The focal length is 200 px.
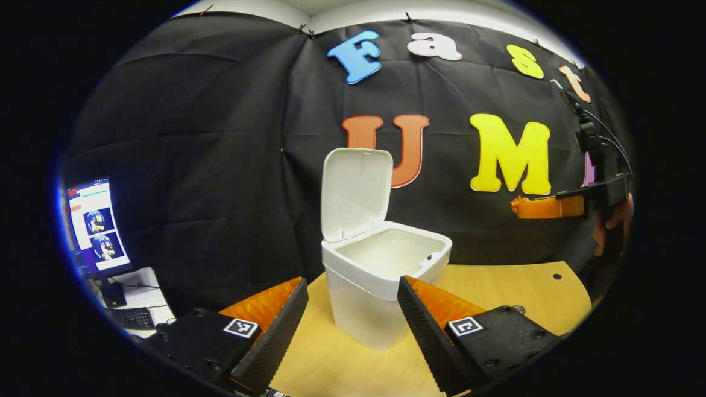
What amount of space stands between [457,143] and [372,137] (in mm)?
293

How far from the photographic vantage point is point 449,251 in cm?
30.6

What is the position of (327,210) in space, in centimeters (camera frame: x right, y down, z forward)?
(-4.4, 2.4, 32.2)

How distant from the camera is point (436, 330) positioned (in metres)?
0.065

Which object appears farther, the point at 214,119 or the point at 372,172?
the point at 214,119

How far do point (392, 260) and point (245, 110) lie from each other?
2.506 ft

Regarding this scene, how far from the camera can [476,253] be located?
0.583m

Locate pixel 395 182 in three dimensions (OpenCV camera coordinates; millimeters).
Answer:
(142, -61, 634)

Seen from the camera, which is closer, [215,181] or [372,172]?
[372,172]

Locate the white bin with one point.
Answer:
(377,308)

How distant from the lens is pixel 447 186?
571 mm

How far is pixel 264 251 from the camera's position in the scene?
0.738m

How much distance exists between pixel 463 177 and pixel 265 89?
838mm

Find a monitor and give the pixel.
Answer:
(94,226)

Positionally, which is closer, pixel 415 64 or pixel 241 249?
pixel 415 64

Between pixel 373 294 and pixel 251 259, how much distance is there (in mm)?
660

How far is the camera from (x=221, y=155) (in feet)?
1.839

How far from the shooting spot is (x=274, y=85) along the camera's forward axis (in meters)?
0.636

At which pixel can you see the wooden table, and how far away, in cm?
(507, 287), 41.4 cm

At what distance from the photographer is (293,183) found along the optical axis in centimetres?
76.9
